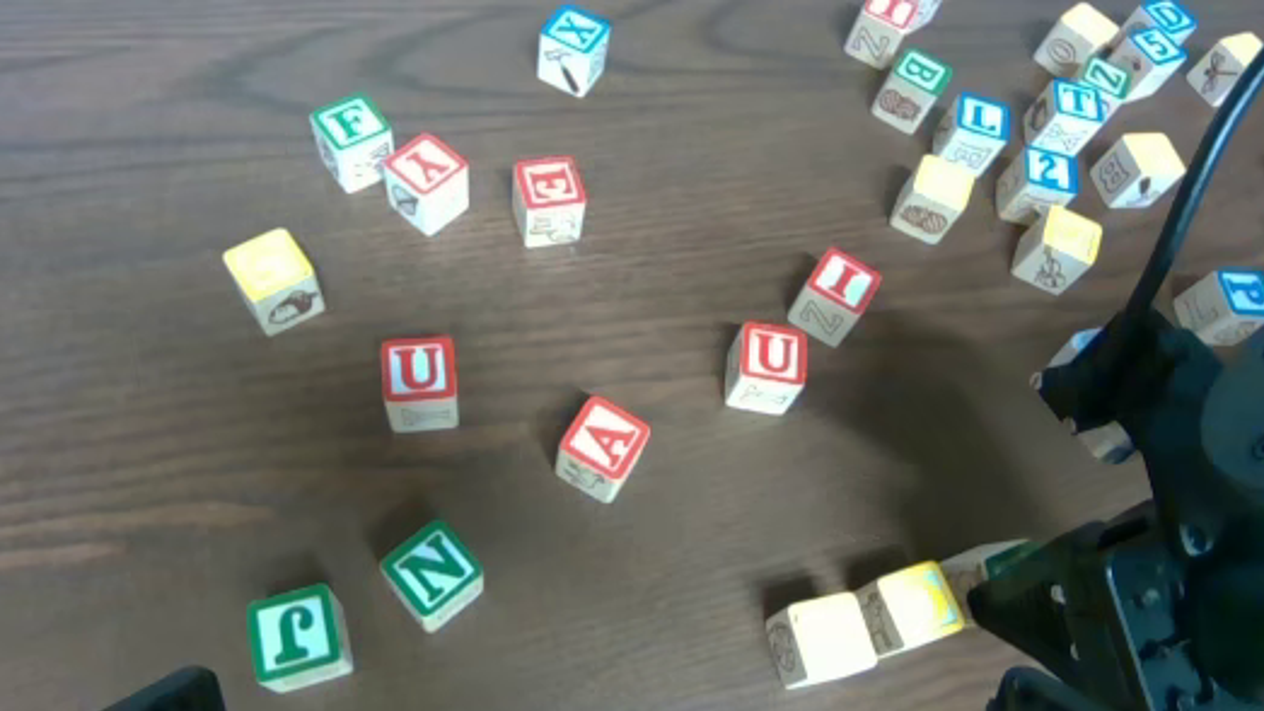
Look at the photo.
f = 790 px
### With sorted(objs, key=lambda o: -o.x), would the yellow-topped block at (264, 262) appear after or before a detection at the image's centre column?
after

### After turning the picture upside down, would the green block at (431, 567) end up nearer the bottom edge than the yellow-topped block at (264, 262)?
no

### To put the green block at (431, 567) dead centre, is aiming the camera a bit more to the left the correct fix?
yes

